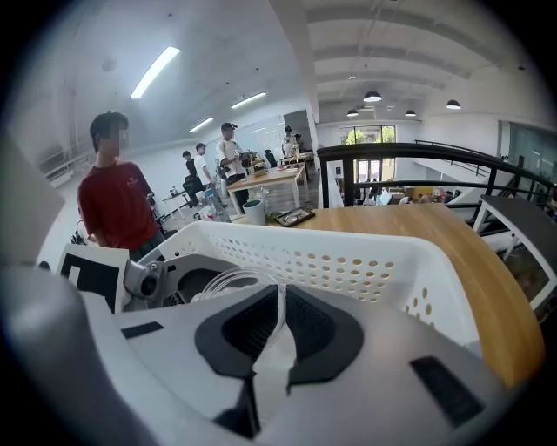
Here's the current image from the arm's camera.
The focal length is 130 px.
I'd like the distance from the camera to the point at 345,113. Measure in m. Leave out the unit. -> 4.23
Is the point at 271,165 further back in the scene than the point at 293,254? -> Yes
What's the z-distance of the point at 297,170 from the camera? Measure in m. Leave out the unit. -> 1.59
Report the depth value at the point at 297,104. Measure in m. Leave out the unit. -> 3.60
